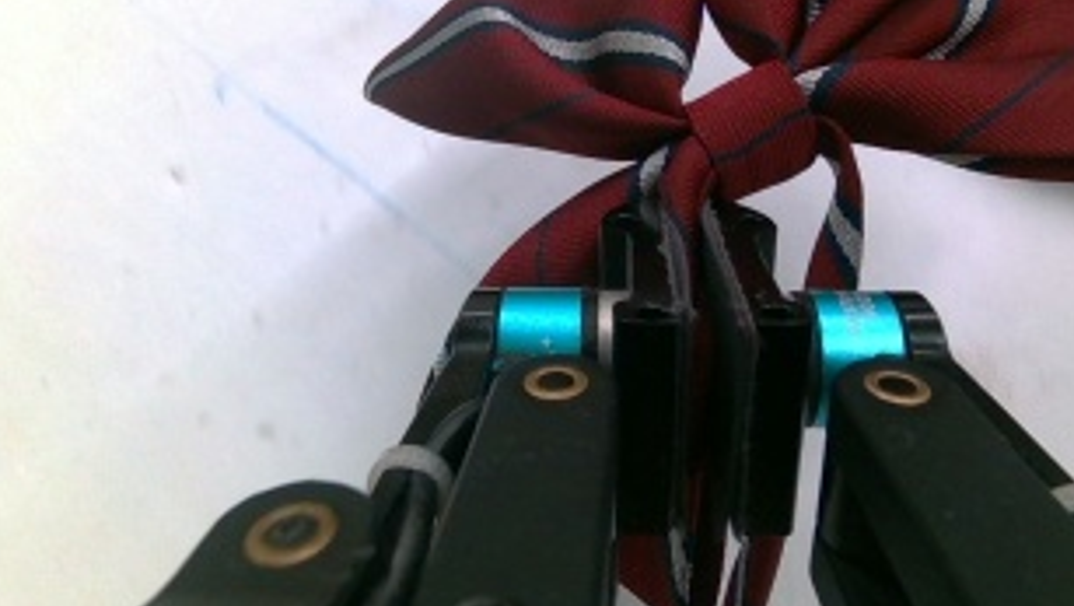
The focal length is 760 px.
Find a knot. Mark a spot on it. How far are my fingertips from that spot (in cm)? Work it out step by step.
Where the fingertips would meet: pixel (673, 277), depth ≈ 11.4 cm
Knot: pixel (750, 117), depth ≈ 9.4 cm
Ahead = object depth − fingertip depth = 9.4 − 11.4 = -2.0 cm
Right of the fingertips ≈ 0.8 cm
Down from the fingertips ≈ -2.1 cm
Total distance = √(ahead² + right² + down²) = √((-2.0)² + 0.8² + (-2.1)²) = 3.0 cm
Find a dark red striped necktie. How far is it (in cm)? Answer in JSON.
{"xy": [977, 15], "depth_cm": 10.0}
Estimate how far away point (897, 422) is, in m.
0.066
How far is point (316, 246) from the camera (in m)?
0.206
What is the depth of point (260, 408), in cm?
18.1
